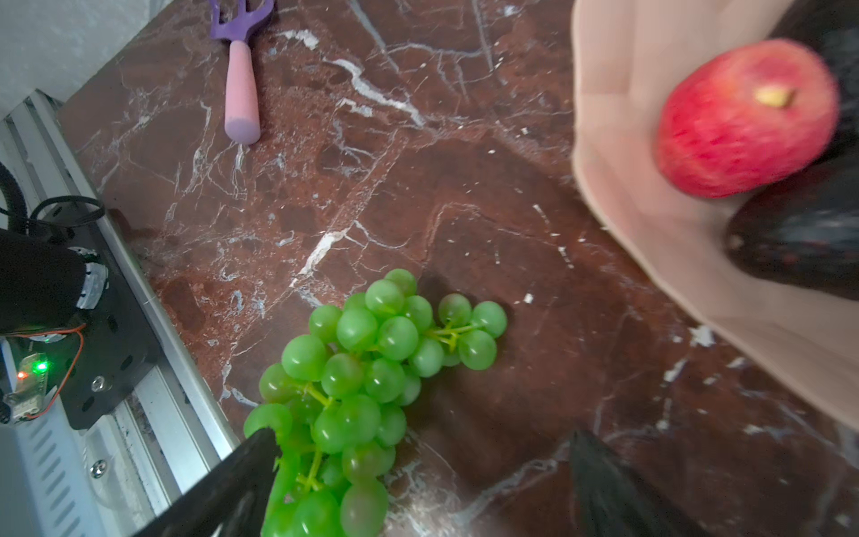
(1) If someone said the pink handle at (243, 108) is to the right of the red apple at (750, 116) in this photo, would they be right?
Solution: no
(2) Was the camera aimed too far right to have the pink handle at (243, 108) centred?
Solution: yes
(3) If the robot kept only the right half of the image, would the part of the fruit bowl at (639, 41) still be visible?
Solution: yes
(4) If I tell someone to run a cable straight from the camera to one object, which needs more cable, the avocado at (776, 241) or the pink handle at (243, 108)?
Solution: the pink handle
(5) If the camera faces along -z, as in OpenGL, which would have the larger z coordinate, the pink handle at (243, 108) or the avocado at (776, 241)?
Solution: the avocado
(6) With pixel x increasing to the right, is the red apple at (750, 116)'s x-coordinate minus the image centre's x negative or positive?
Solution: positive
